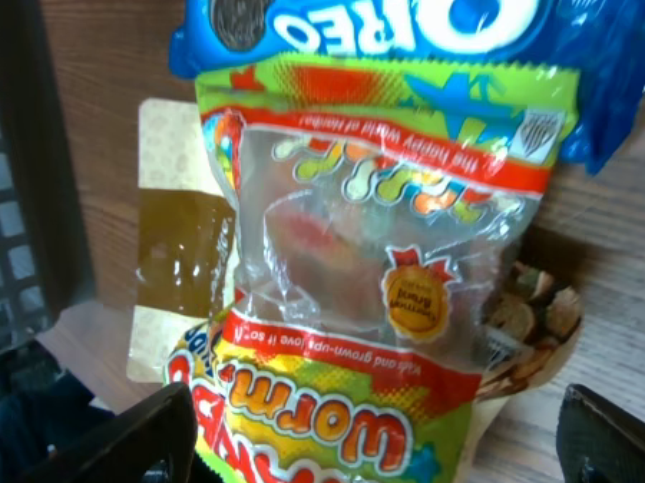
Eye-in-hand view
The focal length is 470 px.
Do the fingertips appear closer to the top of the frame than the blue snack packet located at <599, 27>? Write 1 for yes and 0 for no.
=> 0
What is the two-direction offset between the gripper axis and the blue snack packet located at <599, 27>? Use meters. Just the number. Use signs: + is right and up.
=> (0.051, 0.071)
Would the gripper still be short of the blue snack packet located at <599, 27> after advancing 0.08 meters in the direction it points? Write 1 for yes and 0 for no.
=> 0
